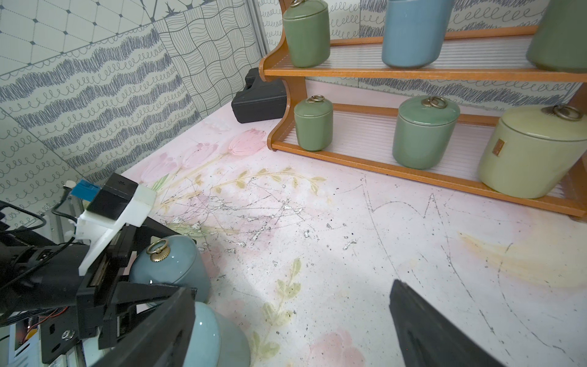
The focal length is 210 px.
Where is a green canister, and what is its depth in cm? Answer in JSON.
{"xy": [312, 111], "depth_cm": 37.4}
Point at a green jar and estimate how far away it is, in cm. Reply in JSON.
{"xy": [426, 115], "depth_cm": 29.4}
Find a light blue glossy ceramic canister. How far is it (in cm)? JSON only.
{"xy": [416, 19], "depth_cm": 24.4}
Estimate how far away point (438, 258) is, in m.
0.269
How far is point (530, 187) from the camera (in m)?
0.258
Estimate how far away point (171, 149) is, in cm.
59.3
